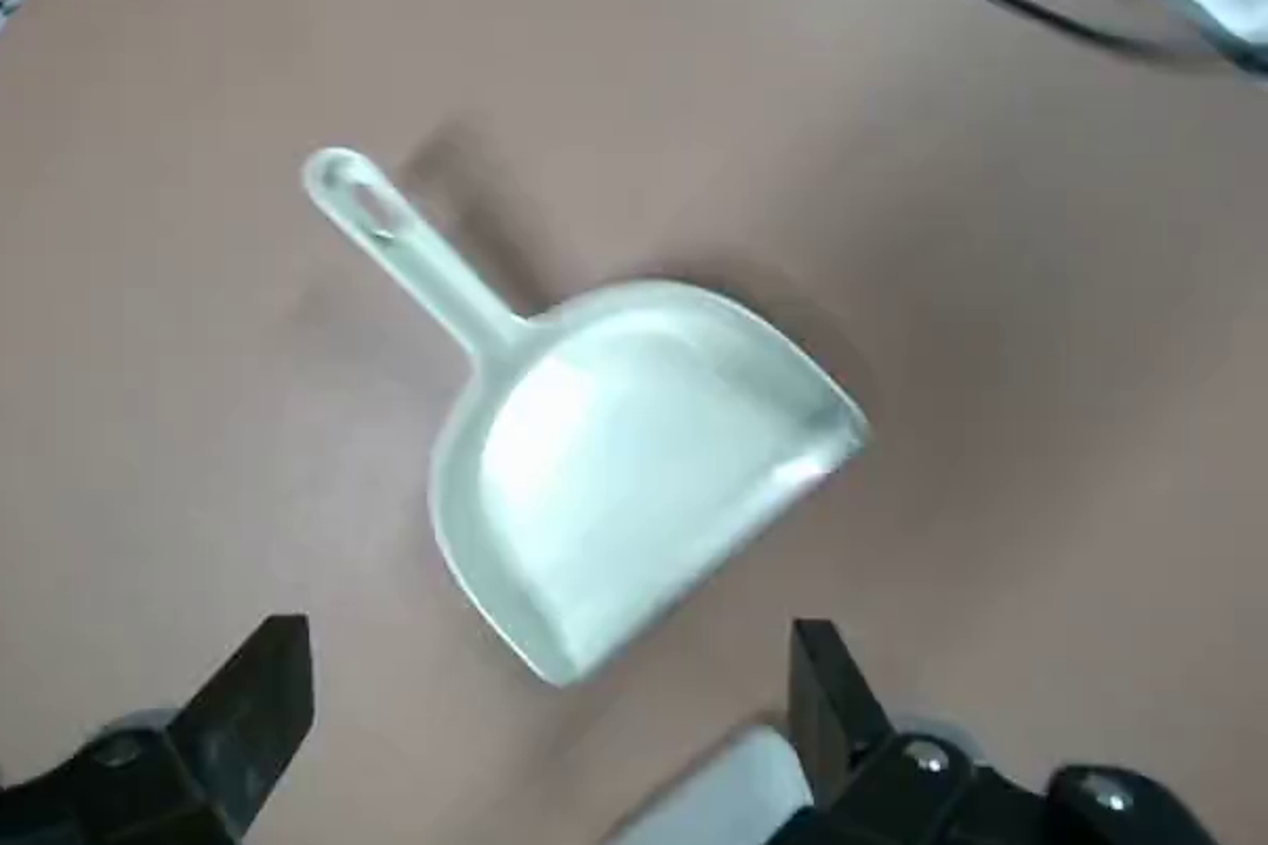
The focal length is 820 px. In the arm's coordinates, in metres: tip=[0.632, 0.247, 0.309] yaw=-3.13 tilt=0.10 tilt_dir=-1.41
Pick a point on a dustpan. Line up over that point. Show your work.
Dustpan: at (619, 463)
Where the gripper would land: (601, 439)
Gap right in the image ≈ 0.010 m
Gap up in the image ≈ -0.013 m
Image right, in the arm's axes = (cos(yaw), sin(yaw)) = (cos(-3.13), sin(-3.13)) = (-1.000, -0.012)
Image up, in the arm's axes = (-sin(yaw), cos(yaw)) = (0.012, -1.000)
Move = gap right × image right + gap up × image up = 0.010 × (-1.000, -0.012) + (-0.013) × (0.012, -1.000) = (-0.010, 0.013) m
Target = tip + move = (0.632, 0.247) + (-0.010, 0.013) = (0.622, 0.260) m
Distance to move = √((-0.010)² + 0.013²) = 0.016 m
Lined up before the move (within 0.02 m)? 0.016 < 0.02, so yes
